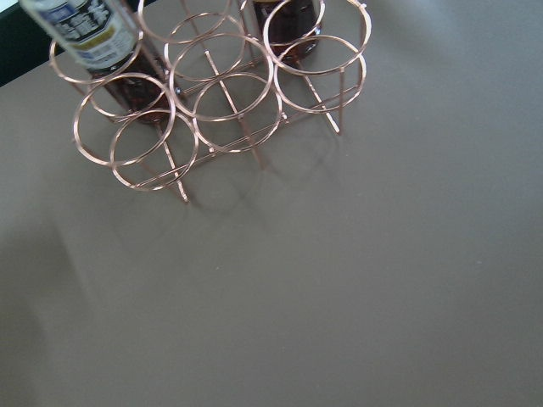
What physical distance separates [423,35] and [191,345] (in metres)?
0.405

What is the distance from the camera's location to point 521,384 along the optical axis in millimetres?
331

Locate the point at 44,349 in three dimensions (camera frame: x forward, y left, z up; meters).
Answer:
(0.384, 0.222, -0.141)

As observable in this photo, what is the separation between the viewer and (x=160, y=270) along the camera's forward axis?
39.3cm

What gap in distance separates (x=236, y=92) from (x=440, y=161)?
0.227 m

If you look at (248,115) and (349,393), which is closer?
(349,393)

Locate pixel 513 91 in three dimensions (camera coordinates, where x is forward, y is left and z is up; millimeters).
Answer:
(404, -248, 118)

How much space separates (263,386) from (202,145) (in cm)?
24.7

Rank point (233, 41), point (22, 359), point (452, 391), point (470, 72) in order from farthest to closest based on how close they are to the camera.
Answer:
point (233, 41) > point (470, 72) > point (22, 359) > point (452, 391)

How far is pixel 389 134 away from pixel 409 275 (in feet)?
0.471

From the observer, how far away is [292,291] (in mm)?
373

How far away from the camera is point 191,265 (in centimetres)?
39.1

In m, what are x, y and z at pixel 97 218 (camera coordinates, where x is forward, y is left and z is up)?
(0.415, 0.183, -0.013)

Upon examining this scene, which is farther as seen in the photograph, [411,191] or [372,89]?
[372,89]

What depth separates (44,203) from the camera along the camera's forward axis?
427 mm

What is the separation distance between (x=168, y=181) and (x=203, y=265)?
10.0 cm

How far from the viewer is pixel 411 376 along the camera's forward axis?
0.342m

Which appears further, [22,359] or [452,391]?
[22,359]

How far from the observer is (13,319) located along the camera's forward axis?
39.6cm

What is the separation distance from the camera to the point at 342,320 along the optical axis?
0.361 metres

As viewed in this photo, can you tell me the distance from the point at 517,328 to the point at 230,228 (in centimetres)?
27.5

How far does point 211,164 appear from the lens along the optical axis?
0.418m

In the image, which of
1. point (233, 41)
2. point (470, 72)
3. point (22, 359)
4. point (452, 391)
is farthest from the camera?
point (233, 41)
